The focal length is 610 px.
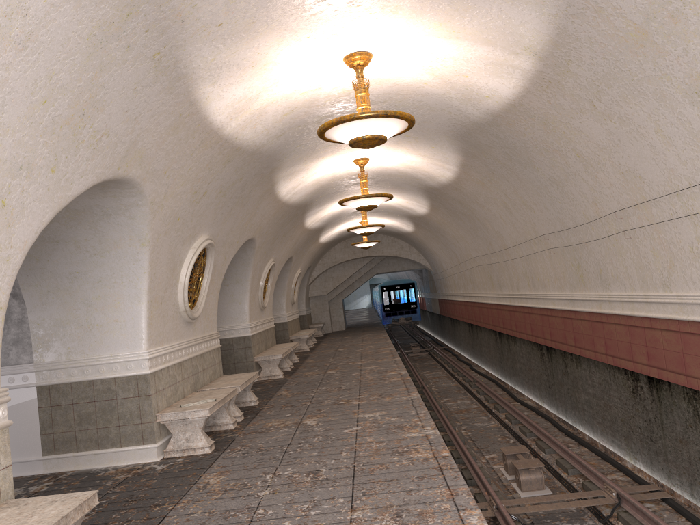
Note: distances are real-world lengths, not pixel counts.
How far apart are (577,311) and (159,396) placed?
233 inches

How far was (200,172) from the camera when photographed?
6.95m

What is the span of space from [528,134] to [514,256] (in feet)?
15.8

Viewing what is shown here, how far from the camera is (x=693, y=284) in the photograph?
18.6ft

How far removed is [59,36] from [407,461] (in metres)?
4.39

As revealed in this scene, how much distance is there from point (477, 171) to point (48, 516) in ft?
26.5

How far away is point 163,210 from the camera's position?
6580 mm

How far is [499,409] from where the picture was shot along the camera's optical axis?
38.5ft

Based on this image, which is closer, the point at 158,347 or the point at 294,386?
the point at 158,347

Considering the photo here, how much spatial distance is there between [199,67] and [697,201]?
14.4 feet

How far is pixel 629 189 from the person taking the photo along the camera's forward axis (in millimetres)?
6229

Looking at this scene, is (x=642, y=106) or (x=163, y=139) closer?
(x=642, y=106)

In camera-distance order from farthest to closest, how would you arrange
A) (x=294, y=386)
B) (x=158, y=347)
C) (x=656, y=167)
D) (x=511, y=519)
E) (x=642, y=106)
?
(x=294, y=386), (x=158, y=347), (x=511, y=519), (x=656, y=167), (x=642, y=106)

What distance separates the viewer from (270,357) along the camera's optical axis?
12.8 m

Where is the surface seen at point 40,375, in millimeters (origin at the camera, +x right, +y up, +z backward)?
(-3480, -1273, -6820)

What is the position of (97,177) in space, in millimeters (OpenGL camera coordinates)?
(-2043, 688, -4902)

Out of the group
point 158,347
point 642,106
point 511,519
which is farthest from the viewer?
point 158,347

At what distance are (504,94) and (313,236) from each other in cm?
1220

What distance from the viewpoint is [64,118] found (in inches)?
161

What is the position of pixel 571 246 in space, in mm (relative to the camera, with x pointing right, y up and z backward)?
(3135, 227, -8567)

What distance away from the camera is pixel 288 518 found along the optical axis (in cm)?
449

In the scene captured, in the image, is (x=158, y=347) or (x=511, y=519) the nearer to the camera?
(x=511, y=519)

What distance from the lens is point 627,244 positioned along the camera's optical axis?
22.4 ft
